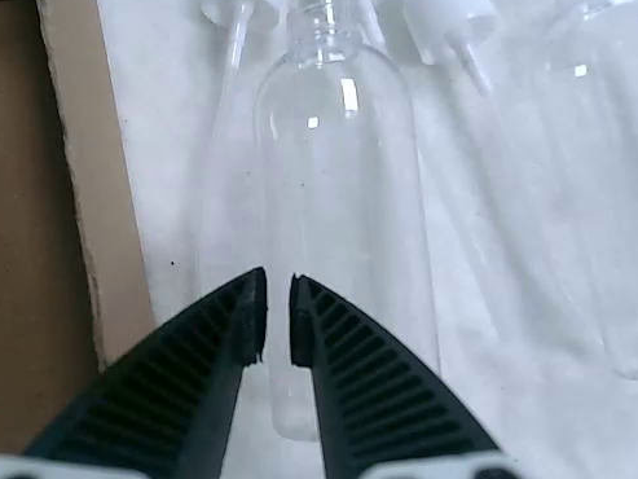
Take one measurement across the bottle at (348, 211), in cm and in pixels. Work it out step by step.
True size ≈ 4.8 cm
Edge pixels: (265, 218), (423, 205)
Size in pixels = √((423 − 265)² + (218 − 205)²) = 159 px
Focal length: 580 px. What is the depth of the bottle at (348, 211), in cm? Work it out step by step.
Depth = focal length × true size / size in pixels = 580 × 4.8 / 159 = 17.5 cm
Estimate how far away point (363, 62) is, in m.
0.178
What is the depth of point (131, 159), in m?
0.181
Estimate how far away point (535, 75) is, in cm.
18.3
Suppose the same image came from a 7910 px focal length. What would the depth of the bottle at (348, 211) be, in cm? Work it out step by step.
Depth = focal length × true size / size in pixels = 7910 × 4.8 / 159 = 238.8 cm
